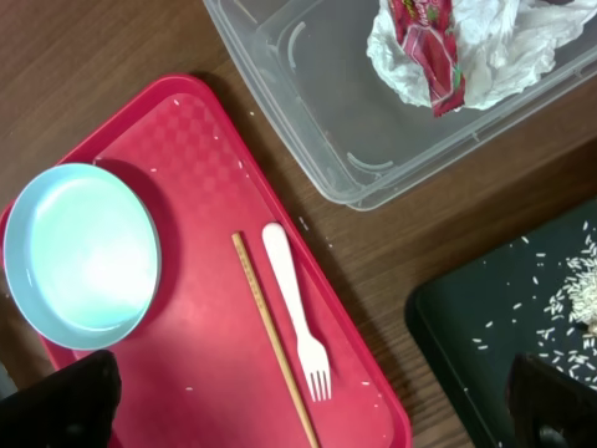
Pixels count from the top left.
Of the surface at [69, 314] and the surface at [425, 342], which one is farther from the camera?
the surface at [69, 314]
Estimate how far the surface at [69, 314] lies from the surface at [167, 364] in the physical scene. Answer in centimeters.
12.3 cm
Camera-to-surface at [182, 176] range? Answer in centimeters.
39.2 cm
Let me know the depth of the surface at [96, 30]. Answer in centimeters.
41.6 cm
